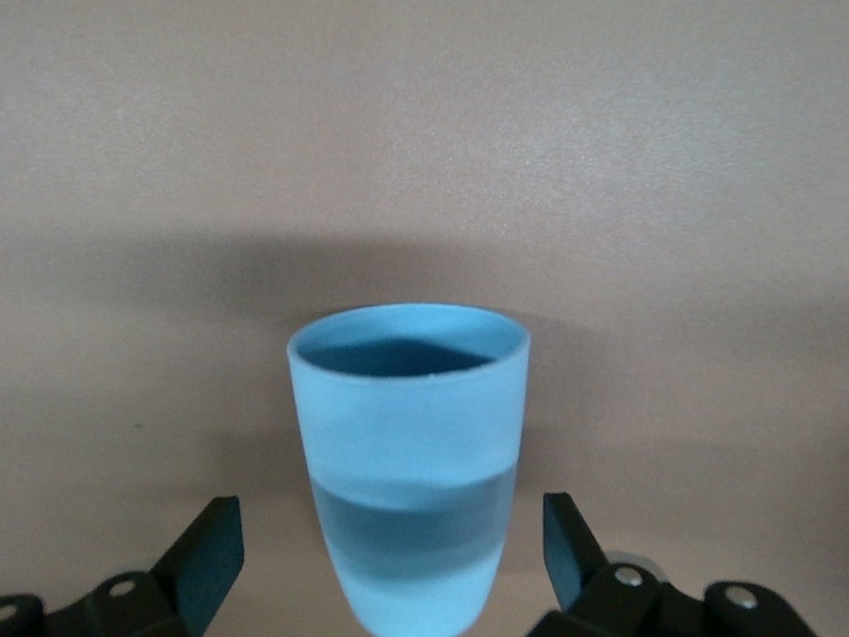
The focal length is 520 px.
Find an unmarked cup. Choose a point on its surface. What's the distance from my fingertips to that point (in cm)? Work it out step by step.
Where the fingertips would meet: pixel (394, 507), depth: about 16.4 cm
Unmarked cup: pixel (411, 388), depth: about 15.9 cm
Forward = object depth - fingertip depth = 15.9 - 16.4 = -0.5 cm
Right of the fingertips: about 0.6 cm
Down from the fingertips: about -3.9 cm
Distance = sqrt(forward^2 + right^2 + down^2) = sqrt((-0.5)^2 + 0.6^2 + (-3.9)^2) = 4.0 cm
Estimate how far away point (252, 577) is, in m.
0.24
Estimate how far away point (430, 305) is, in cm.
20.7
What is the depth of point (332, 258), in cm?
20.4
